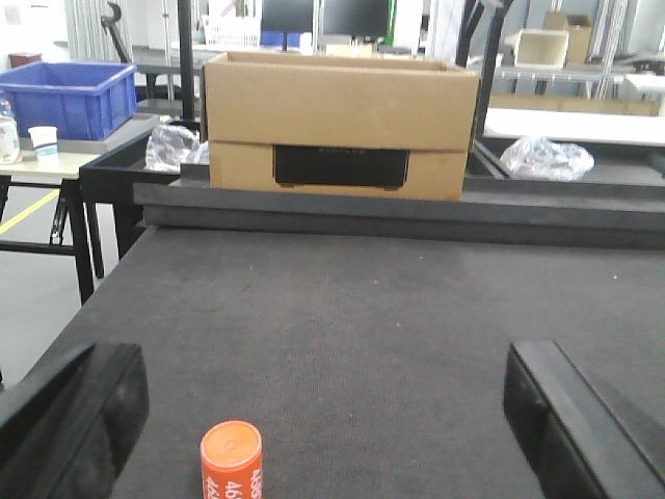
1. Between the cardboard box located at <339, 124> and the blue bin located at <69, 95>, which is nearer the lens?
cardboard box
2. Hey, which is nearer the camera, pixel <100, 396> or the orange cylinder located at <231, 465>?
pixel <100, 396>
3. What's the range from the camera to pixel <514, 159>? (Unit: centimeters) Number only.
170.3
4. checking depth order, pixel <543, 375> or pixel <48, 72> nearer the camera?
pixel <543, 375>
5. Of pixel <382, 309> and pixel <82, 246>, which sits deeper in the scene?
pixel <82, 246>
